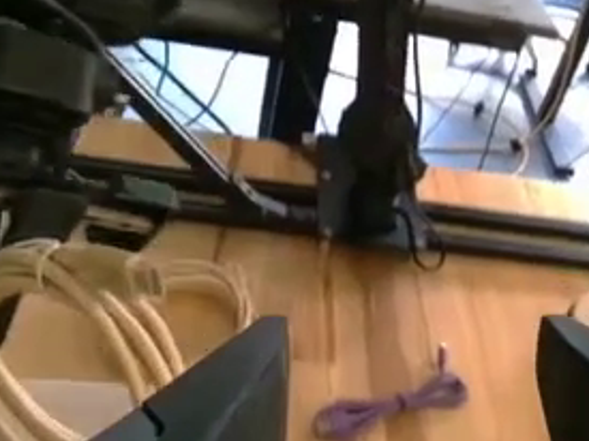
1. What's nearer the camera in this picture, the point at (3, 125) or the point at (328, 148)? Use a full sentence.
The point at (3, 125) and the point at (328, 148) differ in depth, and the closer of them is the point at (3, 125).
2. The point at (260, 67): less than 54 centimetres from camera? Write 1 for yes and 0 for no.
0
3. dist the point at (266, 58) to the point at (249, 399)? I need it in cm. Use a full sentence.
The distance separating the point at (266, 58) and the point at (249, 399) is roughly 116.9 centimetres.
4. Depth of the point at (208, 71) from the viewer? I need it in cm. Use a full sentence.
The point at (208, 71) is at a depth of 107.9 centimetres.
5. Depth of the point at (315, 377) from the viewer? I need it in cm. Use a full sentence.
In this image, the depth of the point at (315, 377) is roughly 66.2 centimetres.
